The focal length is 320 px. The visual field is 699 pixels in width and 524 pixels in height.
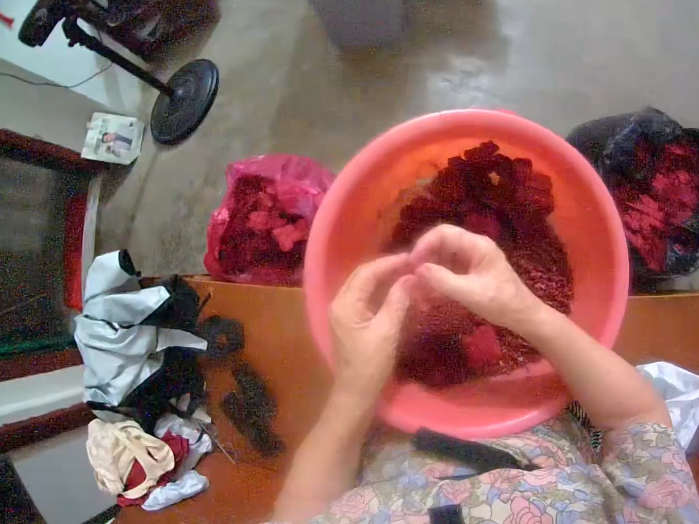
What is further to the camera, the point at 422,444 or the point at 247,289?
the point at 247,289

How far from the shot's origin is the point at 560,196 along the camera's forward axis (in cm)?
31.6

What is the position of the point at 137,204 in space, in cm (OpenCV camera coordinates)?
(-94.1, -24.1, 114.9)

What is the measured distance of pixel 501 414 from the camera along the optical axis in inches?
12.18

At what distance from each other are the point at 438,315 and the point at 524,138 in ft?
0.794

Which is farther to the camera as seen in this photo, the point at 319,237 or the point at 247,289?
the point at 247,289

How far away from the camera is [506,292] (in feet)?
0.792

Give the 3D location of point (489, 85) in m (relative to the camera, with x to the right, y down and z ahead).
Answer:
(0.386, -0.513, 0.746)

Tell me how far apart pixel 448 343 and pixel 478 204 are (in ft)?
0.591

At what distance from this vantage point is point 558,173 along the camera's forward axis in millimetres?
301

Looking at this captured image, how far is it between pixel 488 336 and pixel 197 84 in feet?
4.276

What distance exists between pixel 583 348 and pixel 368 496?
23.6 cm

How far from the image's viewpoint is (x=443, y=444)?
0.274m

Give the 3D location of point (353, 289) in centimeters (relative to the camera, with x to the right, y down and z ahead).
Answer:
(0.3, 2.2, 26.2)

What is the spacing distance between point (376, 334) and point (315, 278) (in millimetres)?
92

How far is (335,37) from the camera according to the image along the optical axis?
34.46 inches

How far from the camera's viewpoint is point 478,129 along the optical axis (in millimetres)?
299

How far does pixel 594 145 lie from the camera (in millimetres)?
554

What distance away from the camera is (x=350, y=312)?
0.257 meters

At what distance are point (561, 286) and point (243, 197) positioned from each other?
635mm
